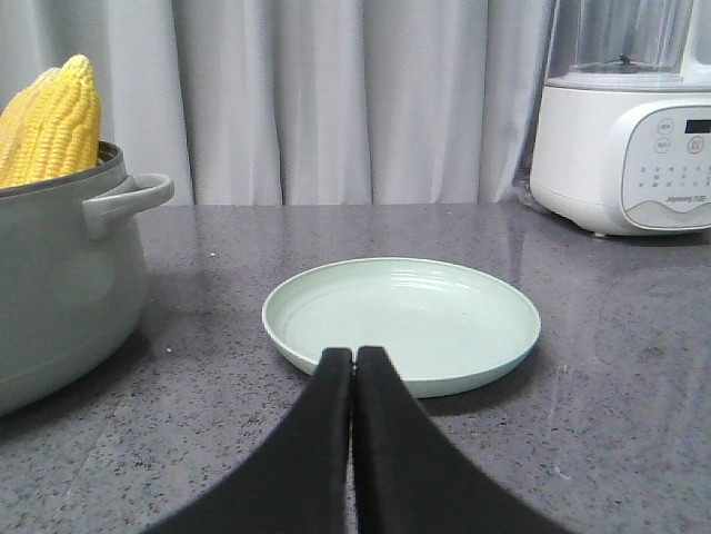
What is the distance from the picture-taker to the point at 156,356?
0.396 metres

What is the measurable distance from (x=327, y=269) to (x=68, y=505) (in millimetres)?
264

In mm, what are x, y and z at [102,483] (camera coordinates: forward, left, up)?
(281, 127, -117)

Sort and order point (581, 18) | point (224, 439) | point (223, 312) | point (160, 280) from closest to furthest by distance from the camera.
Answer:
1. point (224, 439)
2. point (223, 312)
3. point (160, 280)
4. point (581, 18)

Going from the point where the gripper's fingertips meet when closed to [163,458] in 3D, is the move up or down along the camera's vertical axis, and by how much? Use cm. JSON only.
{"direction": "down", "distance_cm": 8.1}

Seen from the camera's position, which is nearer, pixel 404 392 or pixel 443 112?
pixel 404 392

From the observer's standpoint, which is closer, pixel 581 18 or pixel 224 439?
pixel 224 439

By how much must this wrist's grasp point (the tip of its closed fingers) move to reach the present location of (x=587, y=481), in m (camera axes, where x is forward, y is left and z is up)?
(0.163, -0.117, -0.086)

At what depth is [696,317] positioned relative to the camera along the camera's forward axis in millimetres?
458

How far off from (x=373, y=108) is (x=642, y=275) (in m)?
0.405

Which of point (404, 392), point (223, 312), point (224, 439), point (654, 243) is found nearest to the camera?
point (404, 392)

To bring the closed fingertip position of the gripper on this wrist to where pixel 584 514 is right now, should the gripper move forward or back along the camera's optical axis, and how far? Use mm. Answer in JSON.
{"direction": "forward", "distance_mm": 142}

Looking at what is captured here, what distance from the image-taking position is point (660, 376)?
0.374 m

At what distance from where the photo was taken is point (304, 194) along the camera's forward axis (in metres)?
0.806

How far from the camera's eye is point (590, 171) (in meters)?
0.619

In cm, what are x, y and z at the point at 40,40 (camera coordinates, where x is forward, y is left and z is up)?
(69.0, 39.1, 26.3)

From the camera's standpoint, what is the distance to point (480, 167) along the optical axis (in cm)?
80.2

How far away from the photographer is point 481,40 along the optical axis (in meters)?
0.735

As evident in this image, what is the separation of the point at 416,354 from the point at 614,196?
0.347 m

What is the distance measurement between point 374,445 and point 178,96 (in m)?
0.731

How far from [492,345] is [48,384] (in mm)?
282

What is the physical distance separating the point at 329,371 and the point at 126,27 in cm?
73.1

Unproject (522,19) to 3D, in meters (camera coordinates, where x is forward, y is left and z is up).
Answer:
(0.729, -0.219, 0.305)

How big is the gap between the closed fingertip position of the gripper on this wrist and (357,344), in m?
0.282

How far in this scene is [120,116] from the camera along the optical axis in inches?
29.20

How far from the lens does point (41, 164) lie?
36.1cm

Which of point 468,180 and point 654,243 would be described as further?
point 468,180
